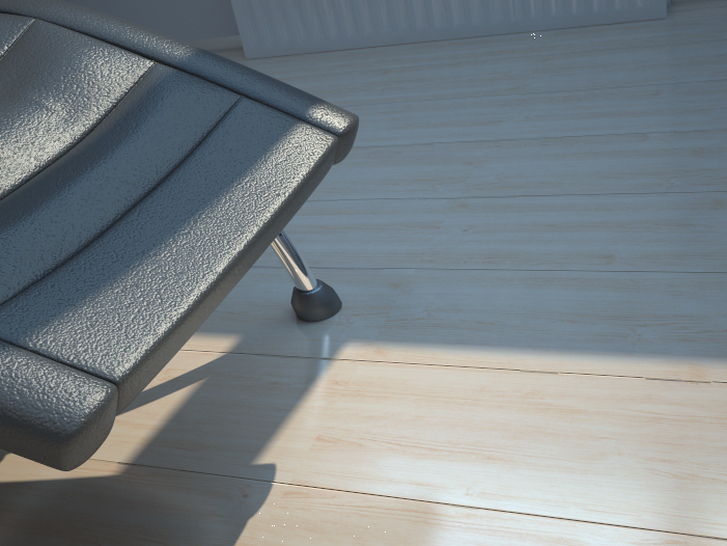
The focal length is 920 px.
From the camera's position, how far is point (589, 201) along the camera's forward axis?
1563mm

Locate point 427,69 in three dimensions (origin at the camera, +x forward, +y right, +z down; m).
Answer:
(2.35, 0.16, -0.51)

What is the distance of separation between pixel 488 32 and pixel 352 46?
40 cm

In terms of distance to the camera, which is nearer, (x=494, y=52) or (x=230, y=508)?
(x=230, y=508)

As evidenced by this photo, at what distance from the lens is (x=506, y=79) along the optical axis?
2.17 metres

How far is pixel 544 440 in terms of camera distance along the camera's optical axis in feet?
3.52

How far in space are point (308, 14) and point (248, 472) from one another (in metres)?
1.80

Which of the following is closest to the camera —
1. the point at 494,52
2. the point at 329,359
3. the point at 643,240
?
the point at 329,359

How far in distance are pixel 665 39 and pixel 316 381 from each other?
1377mm

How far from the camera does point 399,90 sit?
7.39ft

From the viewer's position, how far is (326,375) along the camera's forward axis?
128cm

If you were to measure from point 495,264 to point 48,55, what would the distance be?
720 mm

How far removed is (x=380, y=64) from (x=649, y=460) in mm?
1660

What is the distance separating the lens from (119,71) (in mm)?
1123

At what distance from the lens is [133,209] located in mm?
935

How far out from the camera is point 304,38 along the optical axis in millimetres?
2684

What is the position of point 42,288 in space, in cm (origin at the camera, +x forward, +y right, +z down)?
(80, -28, 1)

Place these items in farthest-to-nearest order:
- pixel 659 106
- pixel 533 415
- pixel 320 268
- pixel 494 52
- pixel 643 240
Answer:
1. pixel 494 52
2. pixel 659 106
3. pixel 320 268
4. pixel 643 240
5. pixel 533 415

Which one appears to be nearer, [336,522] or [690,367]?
[336,522]

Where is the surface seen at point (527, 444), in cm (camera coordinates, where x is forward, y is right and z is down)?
(107, 19, 20)

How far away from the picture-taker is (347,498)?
1052 millimetres

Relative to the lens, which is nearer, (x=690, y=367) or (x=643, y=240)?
(x=690, y=367)

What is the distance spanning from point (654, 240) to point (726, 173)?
0.79 ft
